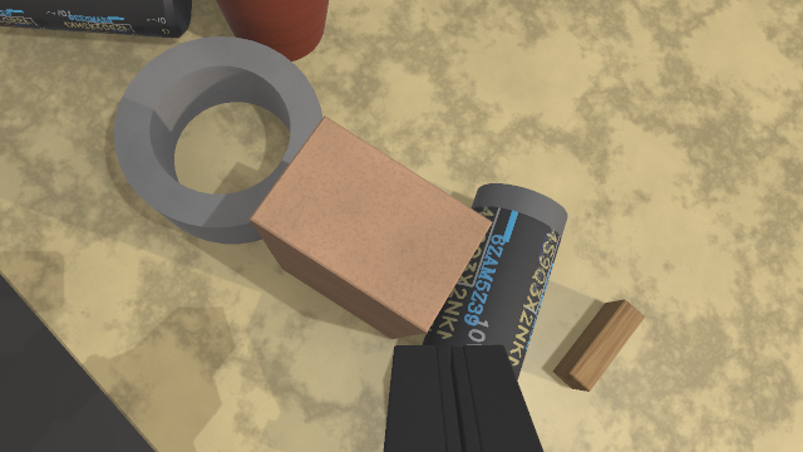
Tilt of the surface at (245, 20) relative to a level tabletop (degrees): 85
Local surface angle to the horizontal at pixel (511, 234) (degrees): 13
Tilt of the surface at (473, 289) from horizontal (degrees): 34
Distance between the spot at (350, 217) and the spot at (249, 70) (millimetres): 149
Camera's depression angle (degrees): 76
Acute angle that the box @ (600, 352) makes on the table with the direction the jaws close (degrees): 48
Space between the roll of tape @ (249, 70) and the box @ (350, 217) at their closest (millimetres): 9
